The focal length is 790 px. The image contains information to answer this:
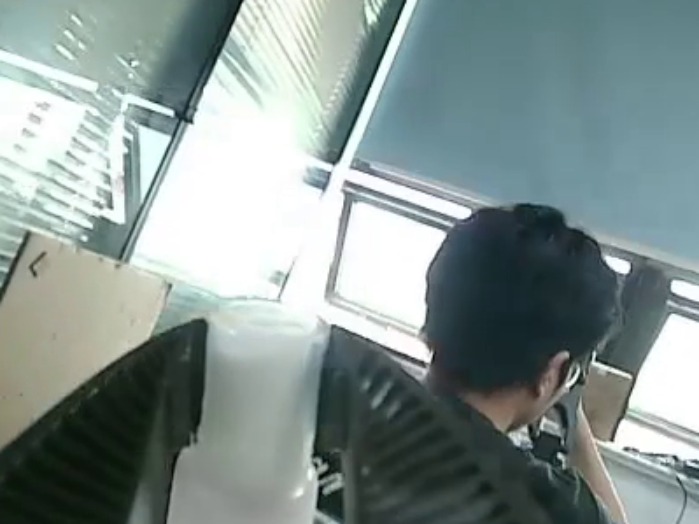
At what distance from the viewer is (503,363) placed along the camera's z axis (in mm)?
779

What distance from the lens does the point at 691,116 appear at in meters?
1.793

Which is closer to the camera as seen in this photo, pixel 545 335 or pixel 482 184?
pixel 545 335

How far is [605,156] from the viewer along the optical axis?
182.5 centimetres

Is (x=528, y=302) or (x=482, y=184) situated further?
(x=482, y=184)

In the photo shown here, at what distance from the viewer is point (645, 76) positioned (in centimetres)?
181.8

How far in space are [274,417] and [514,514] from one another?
0.169 feet

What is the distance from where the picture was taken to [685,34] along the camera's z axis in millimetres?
1806

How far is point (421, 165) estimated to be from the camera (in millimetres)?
1896

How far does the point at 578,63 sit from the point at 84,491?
1.903 meters

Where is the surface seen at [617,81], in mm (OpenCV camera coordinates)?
(593, -403, 1830)

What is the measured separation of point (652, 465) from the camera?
193.8 cm

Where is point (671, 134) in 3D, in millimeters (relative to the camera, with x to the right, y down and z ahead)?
(692, -279, 1799)

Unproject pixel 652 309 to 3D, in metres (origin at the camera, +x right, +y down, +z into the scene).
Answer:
(0.687, 0.105, 1.921)

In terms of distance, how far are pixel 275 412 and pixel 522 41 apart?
1.871 meters

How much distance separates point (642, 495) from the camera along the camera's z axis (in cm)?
193.1

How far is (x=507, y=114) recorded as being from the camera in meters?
1.872

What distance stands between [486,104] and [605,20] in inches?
12.40

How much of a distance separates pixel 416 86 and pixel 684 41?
57.9 cm

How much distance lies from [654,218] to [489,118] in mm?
413
